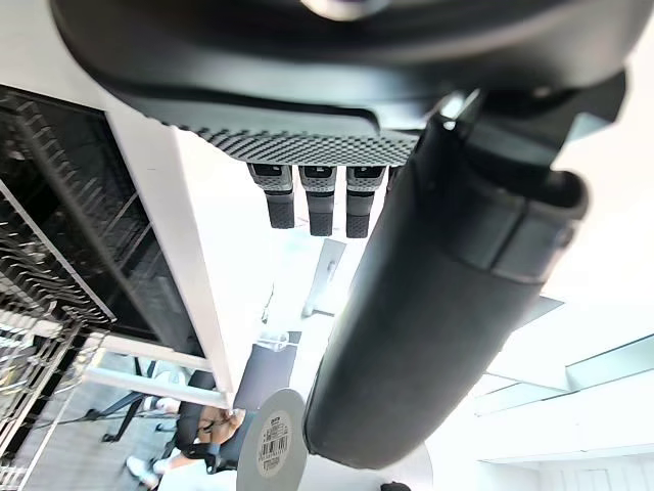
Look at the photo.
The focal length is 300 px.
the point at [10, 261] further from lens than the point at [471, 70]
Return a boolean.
true
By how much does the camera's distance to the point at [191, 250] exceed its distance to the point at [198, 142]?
62 mm
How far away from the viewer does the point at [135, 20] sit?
38 mm
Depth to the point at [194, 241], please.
259 mm
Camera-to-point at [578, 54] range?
38 mm
